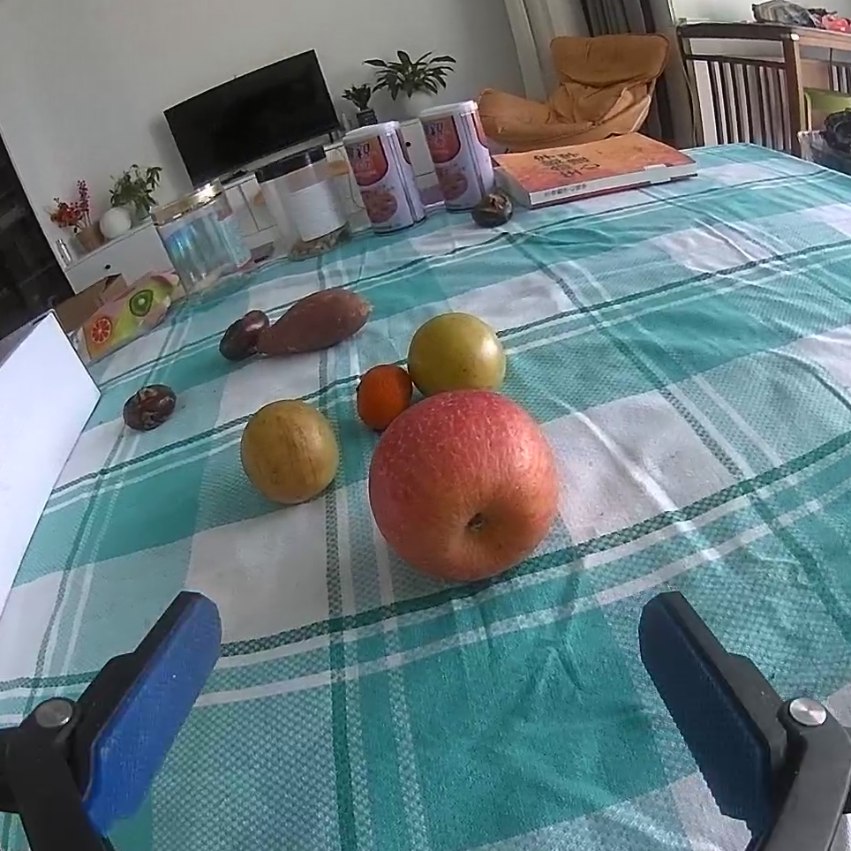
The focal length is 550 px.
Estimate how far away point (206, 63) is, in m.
2.169
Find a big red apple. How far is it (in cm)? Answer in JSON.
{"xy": [463, 484], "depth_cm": 16.8}
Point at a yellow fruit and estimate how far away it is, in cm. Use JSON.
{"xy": [289, 450], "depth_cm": 24.3}
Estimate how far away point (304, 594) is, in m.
0.218
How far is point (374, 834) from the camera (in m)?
0.135
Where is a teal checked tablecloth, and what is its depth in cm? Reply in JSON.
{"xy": [728, 457], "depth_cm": 21.1}
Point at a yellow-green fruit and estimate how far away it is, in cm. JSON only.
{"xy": [456, 353], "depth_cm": 26.6}
